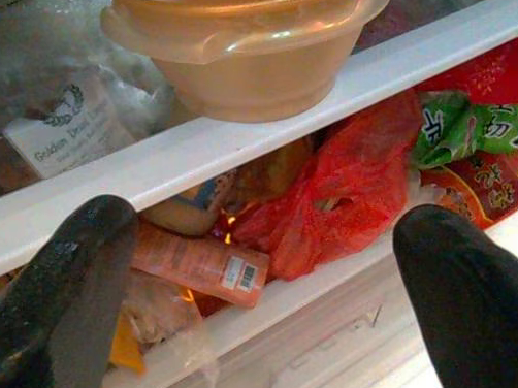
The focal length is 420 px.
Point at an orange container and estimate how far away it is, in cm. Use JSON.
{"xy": [251, 35], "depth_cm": 16.1}
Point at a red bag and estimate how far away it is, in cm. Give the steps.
Position in the image: (347, 195)
Edges: (270, 262), (421, 120)
Size in pixels = sqrt((421 - 270)^2 + (262 - 120)^2) = 207 px
Physical size ≈ 18.0 cm
Distance from the camera = focal length * physical size / size in pixels = 420 * 18.0 / 207 = 36.5 cm
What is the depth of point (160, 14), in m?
0.165
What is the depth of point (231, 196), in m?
0.386
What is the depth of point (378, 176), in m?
0.351
